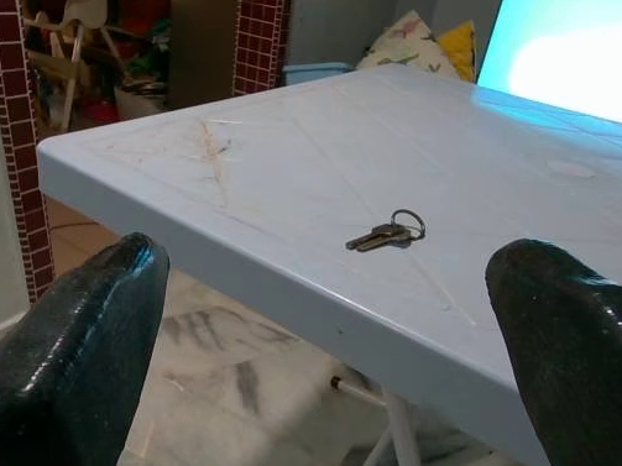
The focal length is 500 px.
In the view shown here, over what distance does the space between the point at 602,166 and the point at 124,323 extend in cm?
65.4

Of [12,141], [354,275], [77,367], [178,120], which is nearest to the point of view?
[77,367]

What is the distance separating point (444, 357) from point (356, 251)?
0.102 m

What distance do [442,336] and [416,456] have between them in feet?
1.176

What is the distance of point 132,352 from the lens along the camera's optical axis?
0.079 m

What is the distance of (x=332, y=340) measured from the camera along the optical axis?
311 millimetres

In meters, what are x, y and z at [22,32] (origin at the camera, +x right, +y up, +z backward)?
(-0.570, 0.397, -0.952)

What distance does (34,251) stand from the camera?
113.0 cm

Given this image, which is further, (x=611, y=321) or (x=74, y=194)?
(x=74, y=194)

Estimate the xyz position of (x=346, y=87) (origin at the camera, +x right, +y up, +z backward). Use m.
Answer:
(0.056, 0.233, -0.802)

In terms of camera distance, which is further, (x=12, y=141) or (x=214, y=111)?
(x=12, y=141)

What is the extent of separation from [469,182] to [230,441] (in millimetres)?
815

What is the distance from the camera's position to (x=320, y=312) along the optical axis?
12.13 inches

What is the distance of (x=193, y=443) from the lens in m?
1.038

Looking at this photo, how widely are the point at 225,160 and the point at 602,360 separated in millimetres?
417

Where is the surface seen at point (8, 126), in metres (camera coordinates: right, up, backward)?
(-0.619, 0.217, -0.983)

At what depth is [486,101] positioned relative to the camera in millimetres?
858

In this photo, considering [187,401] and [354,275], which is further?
[187,401]

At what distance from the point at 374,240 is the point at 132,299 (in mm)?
292

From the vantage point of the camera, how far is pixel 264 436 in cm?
107.6

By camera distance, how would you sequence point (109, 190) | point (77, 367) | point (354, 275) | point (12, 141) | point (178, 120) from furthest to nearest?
point (12, 141), point (178, 120), point (109, 190), point (354, 275), point (77, 367)

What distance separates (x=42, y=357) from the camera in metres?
0.058

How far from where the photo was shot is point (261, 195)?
15.90 inches
